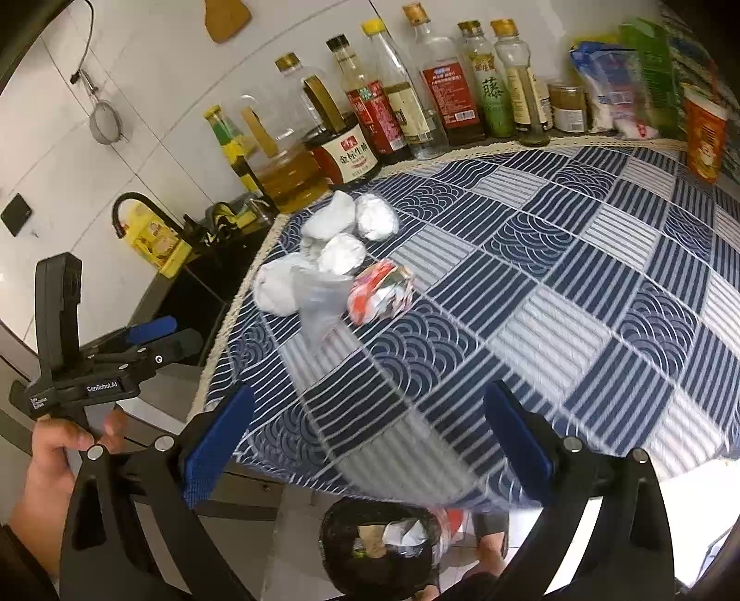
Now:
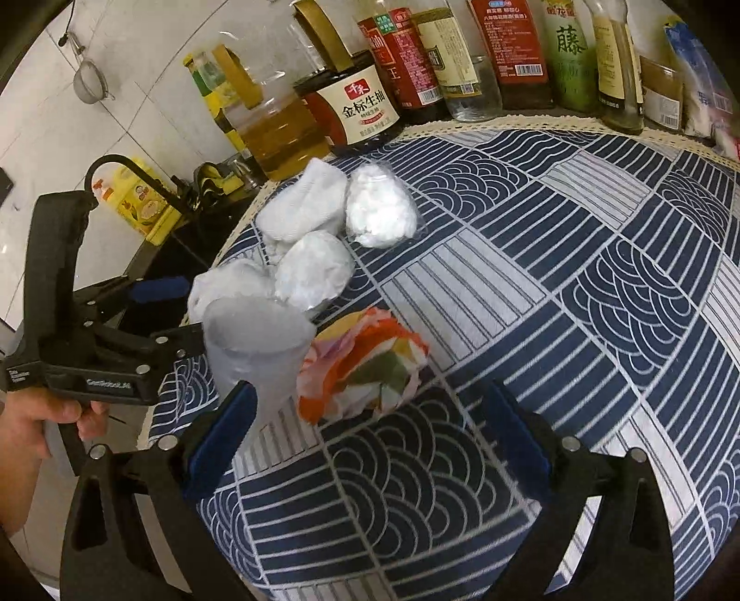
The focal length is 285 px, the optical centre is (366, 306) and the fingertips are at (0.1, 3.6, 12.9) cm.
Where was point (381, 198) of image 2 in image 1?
[377, 211]
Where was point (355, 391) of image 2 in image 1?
[382, 291]
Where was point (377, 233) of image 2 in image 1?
[378, 230]
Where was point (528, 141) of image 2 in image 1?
[465, 167]
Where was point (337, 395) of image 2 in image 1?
[373, 296]
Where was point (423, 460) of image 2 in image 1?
[423, 334]
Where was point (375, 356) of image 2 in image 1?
[390, 273]
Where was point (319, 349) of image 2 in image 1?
[360, 280]
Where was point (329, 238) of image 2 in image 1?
[351, 235]
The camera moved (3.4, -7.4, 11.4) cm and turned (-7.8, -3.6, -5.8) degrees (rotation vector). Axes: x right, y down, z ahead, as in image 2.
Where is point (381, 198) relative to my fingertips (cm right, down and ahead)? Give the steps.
Match in image 1: (377, 211)
Lens distortion: too large to triangulate
Estimated depth ≈ 16.6 cm
Right of the camera ≈ 0.9 cm
Down from the camera ≈ -6.7 cm
Offset = (right, down, depth) - fingertips = (0.9, -6.7, 16.6) - (0.1, 3.6, 12.9) = (0.8, -10.3, 3.7) cm
Would the fingertips close on that exact spot? no
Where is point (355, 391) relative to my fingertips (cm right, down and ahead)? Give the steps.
Match in image 1: (382, 291)
Lens distortion: small
Without the rotation = (382, 291) rotated by (7.8, 3.6, 5.8) degrees = (404, 254)
Shift in y = 254 - 391 = -137 px
Pixels from centre = 254 - 306 = -52 px
Depth = (focal length · move down - pixels from centre · move ahead) / shift = (285 · (-7.4) - (-52) · 11.4) / (-137) = (-2109 - (-592.8)) / (-137) = -1516.2 / (-137) = 11.1 cm
Right of the camera = (x - centre x) · depth / focal length = (355 - 366) · 11.1 / 285 = -0.4 cm
Down from the camera = (y - centre y) · depth / focal length = (391 - 306) · 11.1 / 285 = 3.3 cm
Offset = (right, down, depth) - fingertips = (-0.4, 3.3, 11.1) - (0.1, 3.6, 12.9) = (-0.5, -0.3, -1.8) cm
Would the fingertips close on that exact spot? yes
